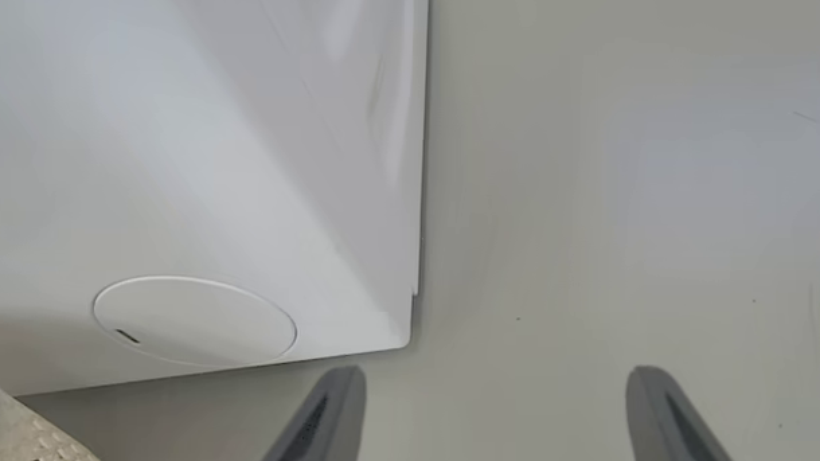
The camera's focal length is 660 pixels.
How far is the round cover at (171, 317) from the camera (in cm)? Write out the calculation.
Real span ≈ 10.6 cm
Endpoints: (93, 304), (295, 339)
Apparent span = √((295 − 93)² + (339 − 304)²) = 205 px
Depth = focal length × real span ÷ apparent span = 660 × 10.6 ÷ 205 = 34.1 cm
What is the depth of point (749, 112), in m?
0.45
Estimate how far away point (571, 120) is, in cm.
48.6
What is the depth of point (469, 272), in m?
0.44
